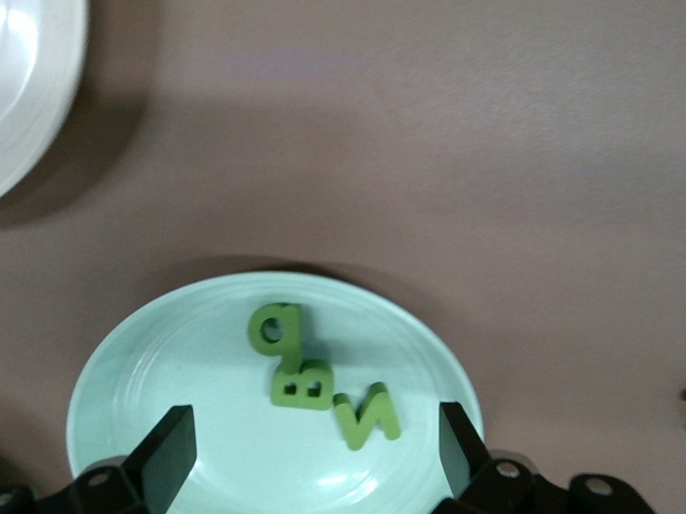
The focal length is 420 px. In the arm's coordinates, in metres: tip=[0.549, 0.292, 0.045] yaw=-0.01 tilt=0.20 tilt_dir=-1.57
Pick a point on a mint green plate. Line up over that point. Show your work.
Mint green plate: at (270, 459)
Where the gripper would land: (322, 350)
Offset right in the picture ≈ -0.030 m
Offset up in the picture ≈ -0.068 m
Picture right, in the arm's axes = (cos(yaw), sin(yaw)) = (cos(-0.01), sin(-0.01)) = (1.000, -0.010)
Picture up, in the arm's axes = (-sin(yaw), cos(yaw)) = (0.010, 1.000)
Move = offset right × picture right + offset up × picture up = -0.030 × (1.000, -0.010) + (-0.068) × (0.010, 1.000) = (-0.031, -0.068) m
New position = tip + move = (0.549, 0.292) + (-0.031, -0.068) = (0.518, 0.224) m
Distance to move = √((-0.031)² + (-0.068)²) = 0.075 m
Lined up before the move (within 0.02 m)? 0.075 ≥ 0.02, so no
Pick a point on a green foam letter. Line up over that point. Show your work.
Green foam letter: at (308, 390)
Where the gripper would land: (322, 350)
Offset right in the picture ≈ -0.007 m
Offset up in the picture ≈ -0.018 m
Picture right, in the arm's axes = (cos(yaw), sin(yaw)) = (cos(-0.01), sin(-0.01)) = (1.000, -0.010)
Picture up, in the arm's axes = (-sin(yaw), cos(yaw)) = (0.010, 1.000)
Move = offset right × picture right + offset up × picture up = -0.007 × (1.000, -0.010) + (-0.018) × (0.010, 1.000) = (-0.007, -0.018) m
New position = tip + move = (0.549, 0.292) + (-0.007, -0.018) = (0.542, 0.274) m
Distance to move = √((-0.007)² + (-0.018)²) = 0.019 m
Lined up before the move (within 0.02 m)? 0.019 < 0.02, so yes
